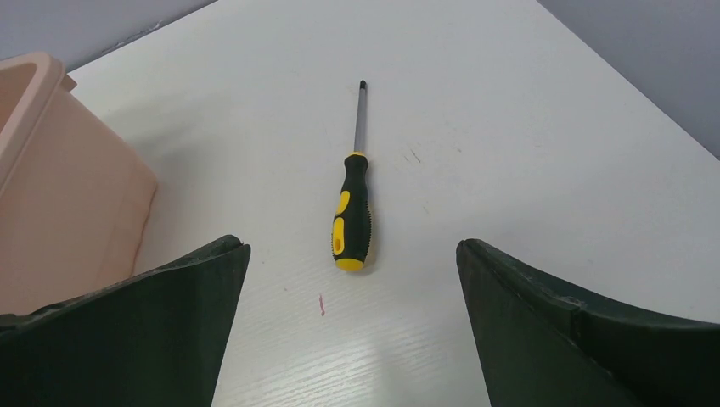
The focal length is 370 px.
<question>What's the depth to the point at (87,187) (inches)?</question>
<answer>11.4 in</answer>
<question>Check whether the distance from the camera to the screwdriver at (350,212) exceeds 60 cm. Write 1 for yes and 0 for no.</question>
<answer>0</answer>
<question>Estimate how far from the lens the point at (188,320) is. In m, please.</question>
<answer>0.098 m</answer>
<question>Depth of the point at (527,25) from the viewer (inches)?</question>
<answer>14.1 in</answer>
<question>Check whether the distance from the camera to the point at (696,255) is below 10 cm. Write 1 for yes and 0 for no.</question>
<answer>0</answer>
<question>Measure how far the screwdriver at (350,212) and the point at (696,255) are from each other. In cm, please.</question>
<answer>22.7 cm</answer>
